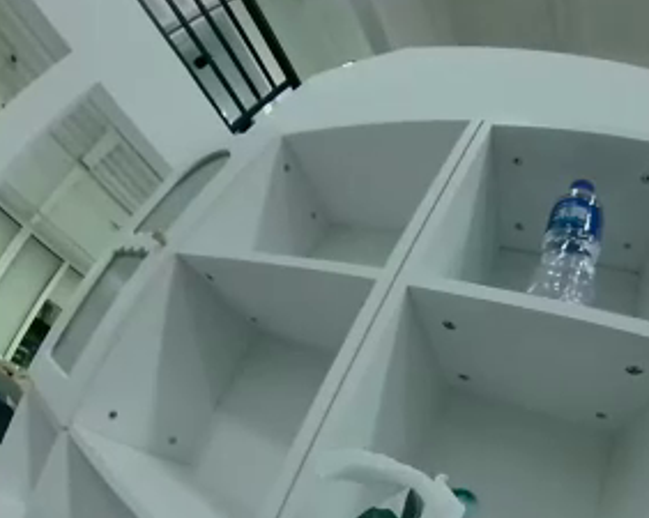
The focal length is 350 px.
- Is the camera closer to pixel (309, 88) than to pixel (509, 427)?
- No
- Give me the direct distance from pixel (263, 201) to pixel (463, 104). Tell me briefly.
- The distance of pixel (263, 201) from pixel (463, 104) is about 80.1 centimeters.
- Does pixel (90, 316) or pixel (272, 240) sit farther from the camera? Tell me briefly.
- As for pixel (90, 316) and pixel (272, 240), the farther away is pixel (272, 240).
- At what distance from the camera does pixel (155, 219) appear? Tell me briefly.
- In this image, the depth of pixel (155, 219) is roughly 73.2 centimeters.
